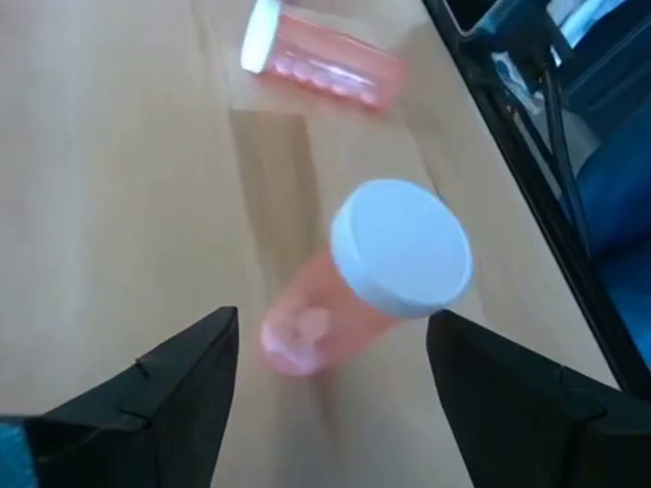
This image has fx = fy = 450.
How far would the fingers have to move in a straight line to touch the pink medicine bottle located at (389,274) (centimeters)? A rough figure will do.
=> 4
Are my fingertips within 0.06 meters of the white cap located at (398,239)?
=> yes
